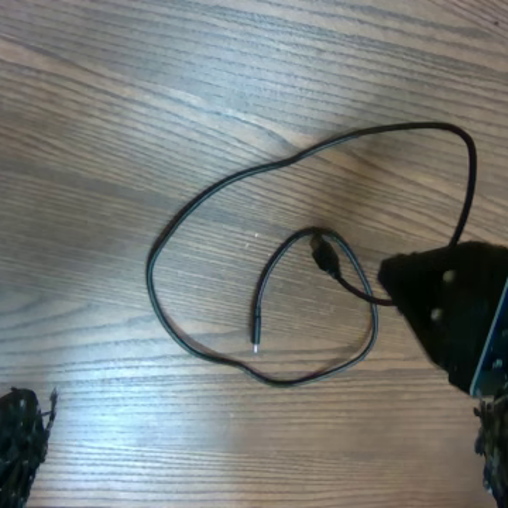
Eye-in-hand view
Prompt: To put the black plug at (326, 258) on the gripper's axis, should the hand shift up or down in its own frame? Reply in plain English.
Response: Shift down.

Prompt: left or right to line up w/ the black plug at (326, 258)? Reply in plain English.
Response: right

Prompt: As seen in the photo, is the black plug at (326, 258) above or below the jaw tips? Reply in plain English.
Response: The black plug at (326, 258) appears above the jaw tips in the photo.

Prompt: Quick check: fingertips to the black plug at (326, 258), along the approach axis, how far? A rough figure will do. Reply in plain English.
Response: Approximately 27 centimetres.

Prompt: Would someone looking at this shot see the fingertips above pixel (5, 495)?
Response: Yes.

